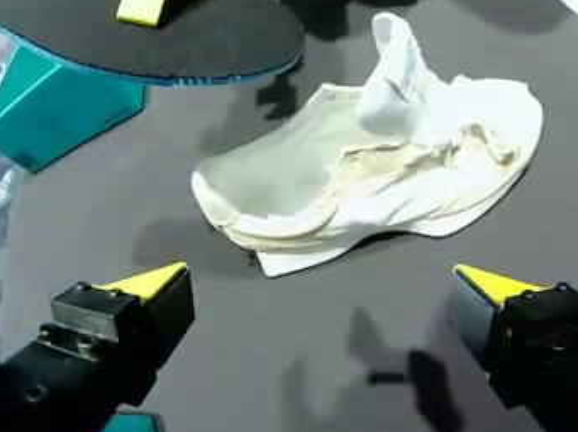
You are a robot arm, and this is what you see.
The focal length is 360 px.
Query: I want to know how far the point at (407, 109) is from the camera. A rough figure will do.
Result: ~0.19 m.
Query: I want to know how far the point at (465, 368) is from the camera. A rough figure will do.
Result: ~0.24 m.
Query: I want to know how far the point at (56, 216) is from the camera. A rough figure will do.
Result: ~0.48 m.
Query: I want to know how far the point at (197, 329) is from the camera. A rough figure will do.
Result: ~0.33 m.
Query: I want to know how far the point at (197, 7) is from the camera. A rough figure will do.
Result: ~0.16 m.
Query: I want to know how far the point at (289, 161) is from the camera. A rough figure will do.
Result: ~0.28 m.
